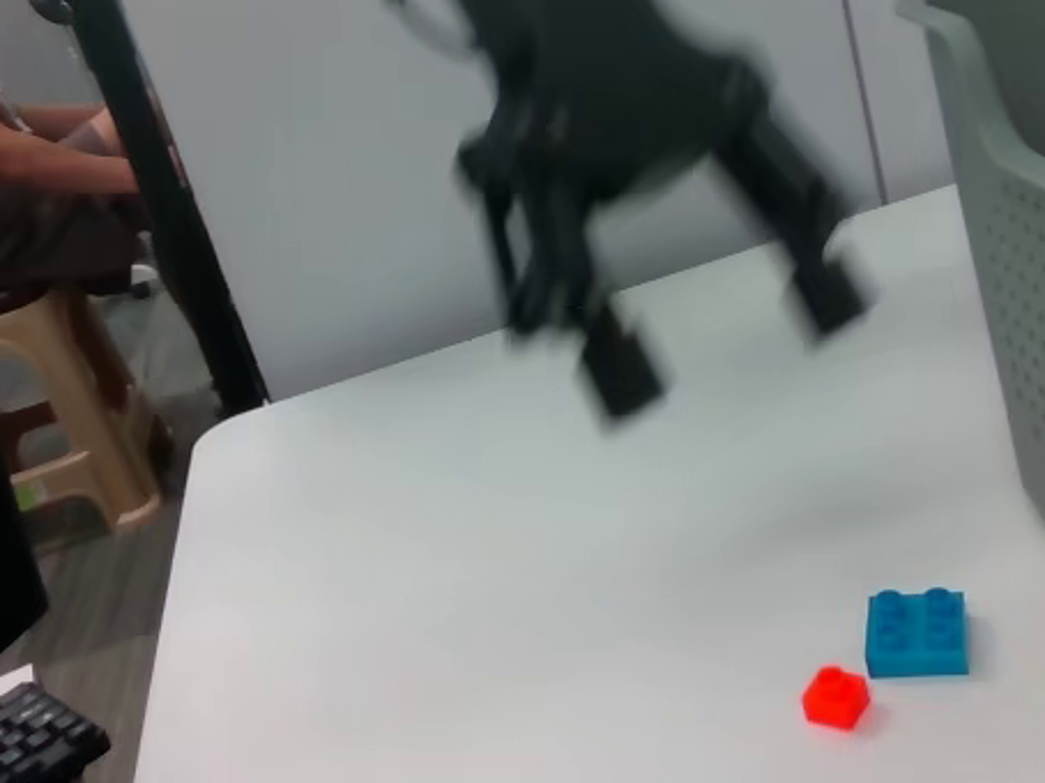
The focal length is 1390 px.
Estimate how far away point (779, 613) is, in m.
0.496
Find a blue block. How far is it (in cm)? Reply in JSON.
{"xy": [917, 632], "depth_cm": 45.5}
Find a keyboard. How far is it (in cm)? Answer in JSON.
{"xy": [26, 738], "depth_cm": 86.7}
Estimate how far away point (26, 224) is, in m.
2.360
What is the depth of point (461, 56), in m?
0.788
